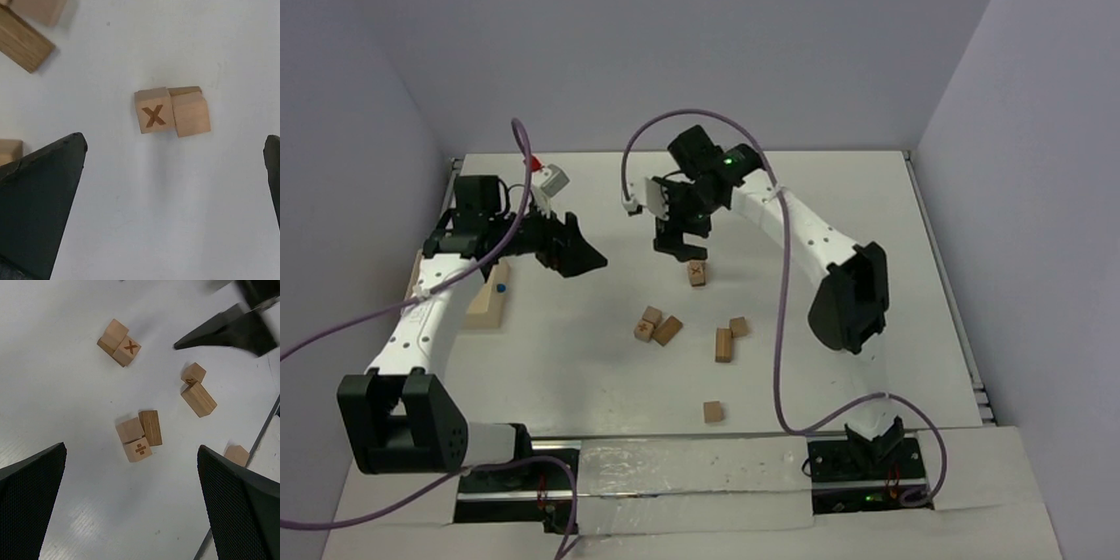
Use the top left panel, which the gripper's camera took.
- Is the gripper pointing at the plain tan cube at pixel [191, 115] tightly enough, meaning within 5 cm? (Y/N)
- N.
